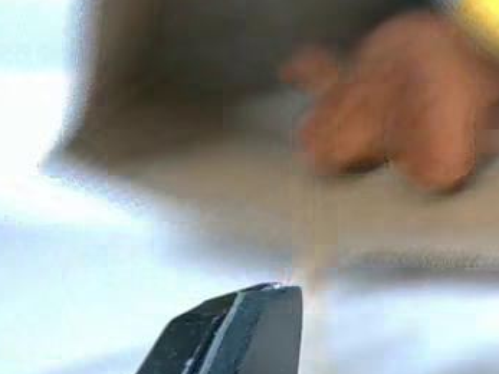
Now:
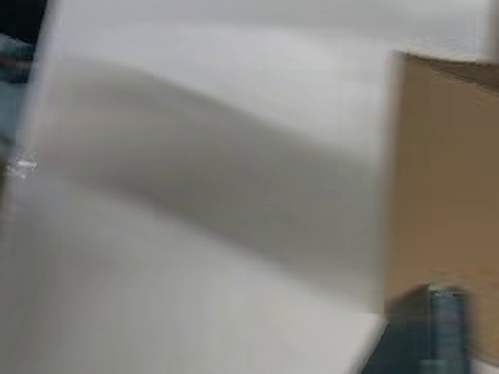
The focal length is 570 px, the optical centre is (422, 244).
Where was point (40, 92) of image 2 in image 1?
out of view
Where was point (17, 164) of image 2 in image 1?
out of view
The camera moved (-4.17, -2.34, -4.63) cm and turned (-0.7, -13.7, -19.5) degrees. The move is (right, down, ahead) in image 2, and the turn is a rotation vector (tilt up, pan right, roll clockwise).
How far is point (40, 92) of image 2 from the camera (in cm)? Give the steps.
Same point in image 1: out of view, so can't triangulate
Depth by eye ≈ 28.3 cm
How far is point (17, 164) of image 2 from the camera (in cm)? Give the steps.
Same point in image 1: out of view, so can't triangulate
Depth by eye ≈ 25.7 cm
